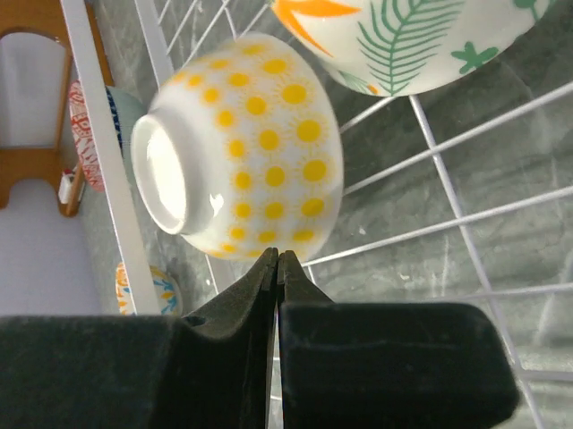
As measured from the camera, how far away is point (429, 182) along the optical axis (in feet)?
0.57

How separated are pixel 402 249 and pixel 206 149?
11.6cm

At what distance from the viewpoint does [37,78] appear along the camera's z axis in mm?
670

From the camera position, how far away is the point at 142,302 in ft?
0.68

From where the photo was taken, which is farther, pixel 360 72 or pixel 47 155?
pixel 47 155

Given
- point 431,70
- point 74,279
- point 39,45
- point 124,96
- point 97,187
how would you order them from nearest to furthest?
1. point 431,70
2. point 124,96
3. point 97,187
4. point 39,45
5. point 74,279

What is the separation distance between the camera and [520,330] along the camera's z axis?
5.95 inches

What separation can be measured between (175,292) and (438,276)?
332 mm

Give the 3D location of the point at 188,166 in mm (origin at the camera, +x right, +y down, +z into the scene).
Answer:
(-41, -18, 136)

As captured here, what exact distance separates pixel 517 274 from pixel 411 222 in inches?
2.09

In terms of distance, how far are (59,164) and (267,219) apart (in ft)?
3.10

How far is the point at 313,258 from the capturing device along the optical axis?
0.25m

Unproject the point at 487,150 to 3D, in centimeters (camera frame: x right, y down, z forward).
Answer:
(8.4, -2.7, 15.2)

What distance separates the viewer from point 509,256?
15.1 centimetres

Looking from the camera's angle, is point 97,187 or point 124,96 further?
point 97,187

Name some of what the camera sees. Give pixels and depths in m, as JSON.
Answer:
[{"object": "yellow-dotted bowl", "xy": [252, 144], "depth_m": 0.135}]

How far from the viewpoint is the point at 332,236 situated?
229 mm

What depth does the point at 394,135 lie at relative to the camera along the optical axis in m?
0.18
